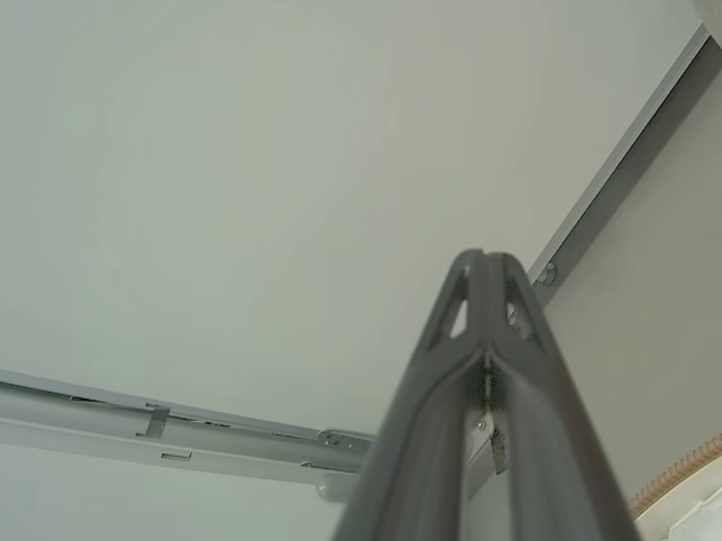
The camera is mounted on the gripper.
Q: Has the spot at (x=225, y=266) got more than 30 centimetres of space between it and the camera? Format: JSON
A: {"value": true}
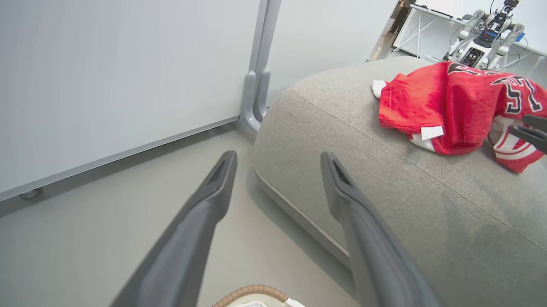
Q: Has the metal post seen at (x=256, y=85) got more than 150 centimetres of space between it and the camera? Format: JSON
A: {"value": false}
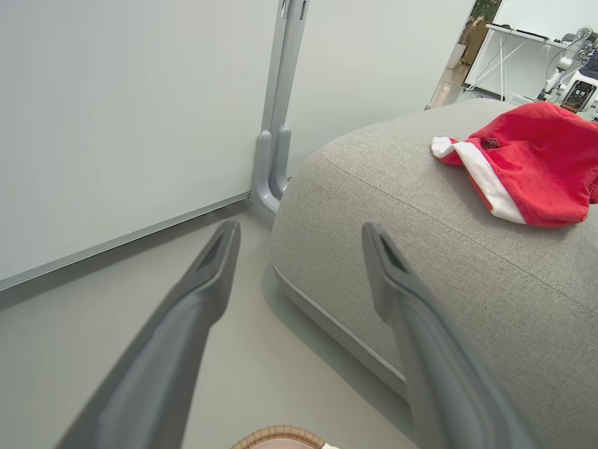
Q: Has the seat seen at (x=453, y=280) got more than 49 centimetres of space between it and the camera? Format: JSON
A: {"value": false}
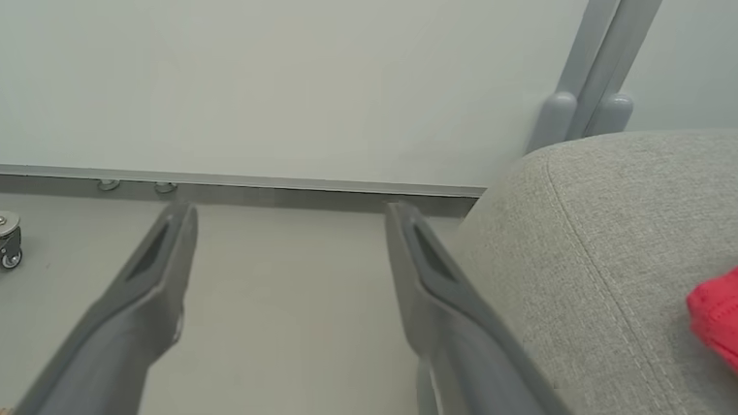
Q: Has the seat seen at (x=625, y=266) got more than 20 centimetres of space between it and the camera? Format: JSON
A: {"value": true}
